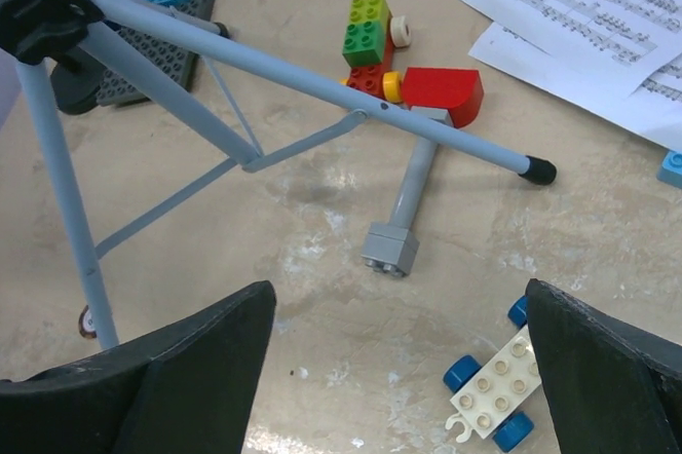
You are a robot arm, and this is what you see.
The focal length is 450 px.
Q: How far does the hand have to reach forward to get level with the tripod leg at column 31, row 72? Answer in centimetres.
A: 13.2 cm
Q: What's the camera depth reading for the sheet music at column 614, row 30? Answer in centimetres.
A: 34.4 cm
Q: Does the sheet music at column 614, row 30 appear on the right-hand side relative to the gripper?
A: yep
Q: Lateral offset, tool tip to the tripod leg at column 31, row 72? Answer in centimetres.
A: left by 18.5 cm
